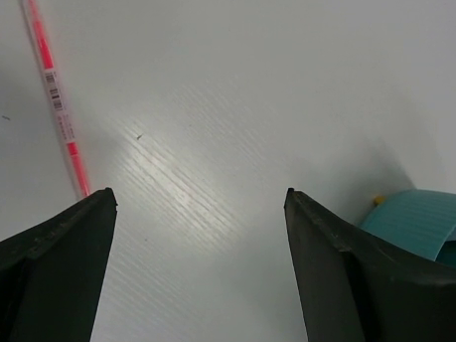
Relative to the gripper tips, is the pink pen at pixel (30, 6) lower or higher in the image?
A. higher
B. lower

A.

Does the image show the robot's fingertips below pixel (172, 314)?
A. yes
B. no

B.

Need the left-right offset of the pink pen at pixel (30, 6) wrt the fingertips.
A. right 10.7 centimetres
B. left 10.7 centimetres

B.

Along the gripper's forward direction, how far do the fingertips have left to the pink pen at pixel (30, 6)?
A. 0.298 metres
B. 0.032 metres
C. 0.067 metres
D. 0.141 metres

D.

